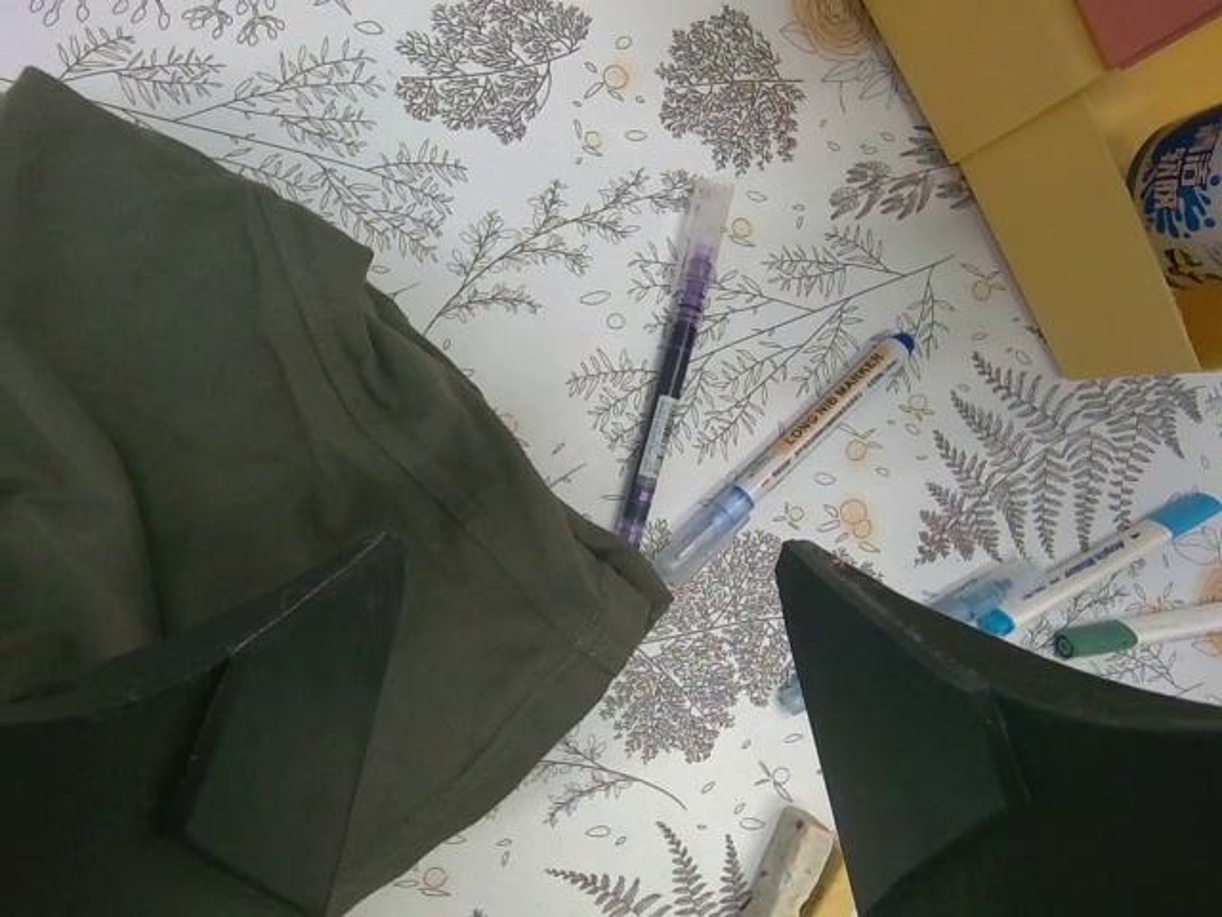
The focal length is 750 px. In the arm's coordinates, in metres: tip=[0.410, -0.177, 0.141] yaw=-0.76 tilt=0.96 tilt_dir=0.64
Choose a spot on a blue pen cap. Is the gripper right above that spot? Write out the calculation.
Blue pen cap: pixel (711, 530)
Going straight down, the gripper lands at: (528, 541)
Gap right in the image ~ 0.069 m
Gap up in the image ~ 0.002 m
Image right, in the arm's axes = (cos(yaw), sin(yaw)) = (cos(-0.76), sin(-0.76)) = (0.725, -0.689)
Image up, in the arm's axes = (-sin(yaw), cos(yaw)) = (0.689, 0.725)
Move = gap right * image right + gap up * image up = 0.069 * (0.725, -0.689) + 0.002 * (0.689, 0.725) = (0.051, -0.046) m
Goal = tip + move = (0.410, -0.177) + (0.051, -0.046) = (0.461, -0.223) m
Length of the move = sqrt(0.051**2 + (-0.046)**2) = 0.069 m
Lined up (within 0.02 m)? 0.069 >= 0.02, so no
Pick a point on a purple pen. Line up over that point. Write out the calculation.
Purple pen: pixel (711, 199)
Going straight down, the gripper lands at: (528, 541)
Gap right in the image ~ 0.069 m
Gap up in the image ~ 0.123 m
Image right, in the arm's axes = (cos(yaw), sin(yaw)) = (cos(-0.76), sin(-0.76)) = (0.725, -0.689)
Image up, in the arm's axes = (-sin(yaw), cos(yaw)) = (0.689, 0.725)
Move = gap right * image right + gap up * image up = 0.069 * (0.725, -0.689) + 0.123 * (0.689, 0.725) = (0.135, 0.042) m
Goal = tip + move = (0.410, -0.177) + (0.135, 0.042) = (0.545, -0.135) m
Length of the move = sqrt(0.135**2 + 0.042**2) = 0.141 m
Lined up to begin with (within 0.02 m)? 0.141 >= 0.02, so no
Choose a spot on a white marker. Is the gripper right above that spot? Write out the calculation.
White marker: pixel (1190, 511)
Going straight down, the gripper lands at: (528, 541)
Gap right in the image ~ 0.287 m
Gap up in the image ~ 0.010 m
Image right, in the arm's axes = (cos(yaw), sin(yaw)) = (cos(-0.76), sin(-0.76)) = (0.725, -0.689)
Image up, in the arm's axes = (-sin(yaw), cos(yaw)) = (0.689, 0.725)
Move = gap right * image right + gap up * image up = 0.287 * (0.725, -0.689) + 0.010 * (0.689, 0.725) = (0.215, -0.190) m
Goal = tip + move = (0.410, -0.177) + (0.215, -0.190) = (0.625, -0.367) m
Length of the move = sqrt(0.215**2 + (-0.190)**2) = 0.287 m
Lined up (within 0.02 m)? 0.287 >= 0.02, so no
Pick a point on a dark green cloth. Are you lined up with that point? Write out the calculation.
Dark green cloth: pixel (226, 411)
Going straight down, the gripper lands at: (528, 541)
Gap right in the image ~ -0.089 m
Gap up in the image ~ 0.038 m
Image right, in the arm's axes = (cos(yaw), sin(yaw)) = (cos(-0.76), sin(-0.76)) = (0.725, -0.689)
Image up, in the arm's axes = (-sin(yaw), cos(yaw)) = (0.689, 0.725)
Move = gap right * image right + gap up * image up = -0.089 * (0.725, -0.689) + 0.038 * (0.689, 0.725) = (-0.038, 0.089) m
Goal = tip + move = (0.410, -0.177) + (-0.038, 0.089) = (0.372, -0.088) m
Length of the move = sqrt((-0.038)**2 + 0.089**2) = 0.097 m
Lined up (within 0.02 m)? 0.097 >= 0.02, so no
